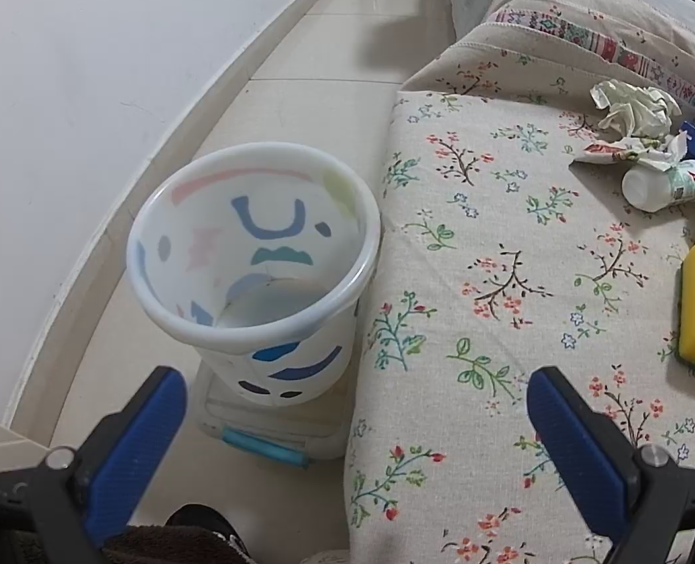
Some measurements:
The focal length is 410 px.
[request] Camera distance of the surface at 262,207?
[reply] 15.0 inches
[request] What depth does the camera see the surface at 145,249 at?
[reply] 11.1 inches
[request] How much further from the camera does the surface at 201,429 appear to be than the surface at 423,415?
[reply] 7.8 inches
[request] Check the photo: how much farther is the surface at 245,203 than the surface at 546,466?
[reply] 8.1 inches
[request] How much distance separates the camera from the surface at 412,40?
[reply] 44.9 inches
